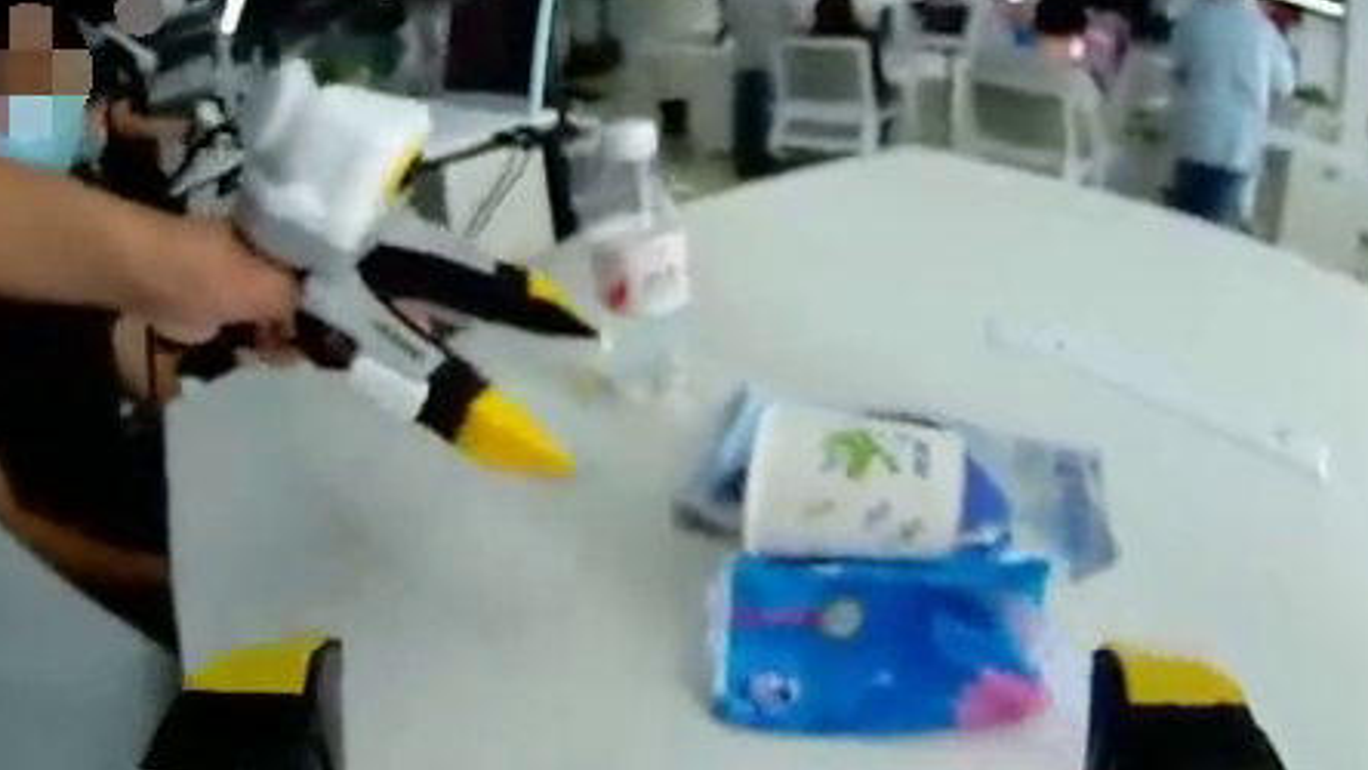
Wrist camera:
<question>Does the paper cup located at x=842, y=485 measure less than 0.1 m from side to side? (Y/N)</question>
<answer>Y.</answer>
<question>Jaw opening for the bottle located at x=636, y=238?</question>
<answer>0.06 m.</answer>
<question>From this vantage point, how far off is the light blue shirt located at x=1218, y=63?</question>
<answer>1.65 m.</answer>
